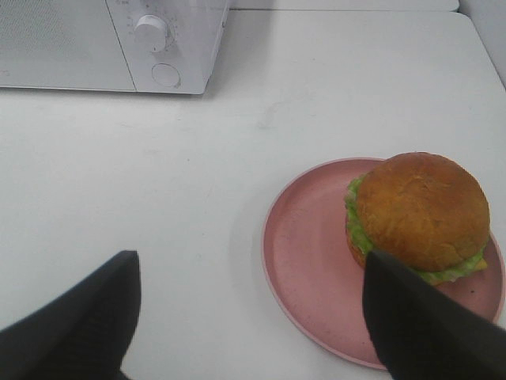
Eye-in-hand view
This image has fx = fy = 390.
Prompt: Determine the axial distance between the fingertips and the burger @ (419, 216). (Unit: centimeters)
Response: I'd say 17.2 centimeters.

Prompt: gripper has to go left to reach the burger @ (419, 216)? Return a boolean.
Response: False

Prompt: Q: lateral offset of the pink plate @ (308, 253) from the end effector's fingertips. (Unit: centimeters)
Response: Roughly 5.8 centimeters to the right.

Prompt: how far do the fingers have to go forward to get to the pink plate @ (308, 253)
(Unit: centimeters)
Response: Something like 22.6 centimeters.

